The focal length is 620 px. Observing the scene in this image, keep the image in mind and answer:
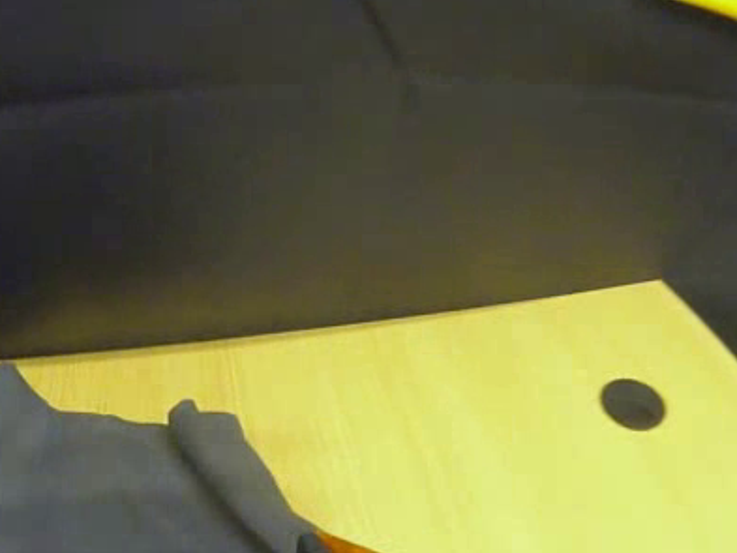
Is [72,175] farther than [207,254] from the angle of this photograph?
No

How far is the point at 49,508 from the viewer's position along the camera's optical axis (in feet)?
0.970

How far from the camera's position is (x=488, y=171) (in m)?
0.383

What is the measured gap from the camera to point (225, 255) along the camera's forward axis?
1.220 feet

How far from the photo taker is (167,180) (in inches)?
12.17

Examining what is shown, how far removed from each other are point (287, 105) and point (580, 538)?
1.072ft

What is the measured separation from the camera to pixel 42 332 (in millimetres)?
377

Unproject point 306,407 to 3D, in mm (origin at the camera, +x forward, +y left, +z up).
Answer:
(409, 40, -102)

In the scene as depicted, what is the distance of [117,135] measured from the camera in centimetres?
27.5

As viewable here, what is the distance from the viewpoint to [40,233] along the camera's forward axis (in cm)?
30.7

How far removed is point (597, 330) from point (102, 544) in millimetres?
426

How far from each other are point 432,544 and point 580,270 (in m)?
0.298

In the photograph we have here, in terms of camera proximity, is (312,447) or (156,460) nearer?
(156,460)

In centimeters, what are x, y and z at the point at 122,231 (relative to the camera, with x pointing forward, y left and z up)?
(32.7, 14.1, 3.1)

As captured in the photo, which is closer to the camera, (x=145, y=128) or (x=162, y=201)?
(x=145, y=128)

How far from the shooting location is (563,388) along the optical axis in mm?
443

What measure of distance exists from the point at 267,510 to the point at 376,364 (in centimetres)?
17.3
